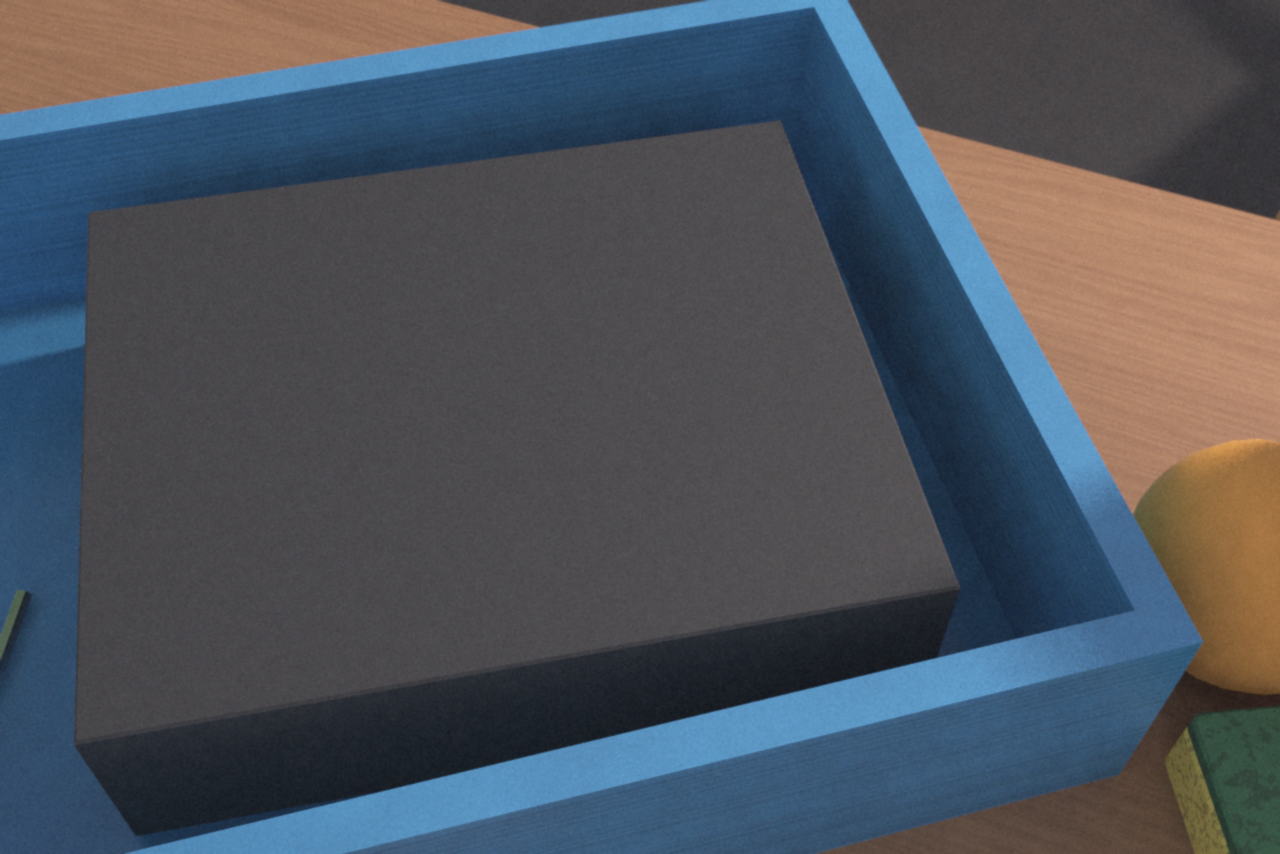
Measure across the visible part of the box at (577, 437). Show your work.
True span ≈ 21.7 cm
Edge pixels: (80, 530), (880, 382)
Apparent span = √((880 - 80)² + (530 - 382)²) = 814 px
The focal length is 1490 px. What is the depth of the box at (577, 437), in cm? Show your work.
Depth = focal length · true span / apparent span = 1490 · 21.7 / 814 = 39.7 cm
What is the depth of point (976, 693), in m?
0.34
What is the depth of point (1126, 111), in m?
1.94
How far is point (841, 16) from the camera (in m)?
0.49
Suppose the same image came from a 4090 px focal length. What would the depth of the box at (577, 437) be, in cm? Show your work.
Depth = focal length · true span / apparent span = 4090 · 21.7 / 814 = 109.0 cm
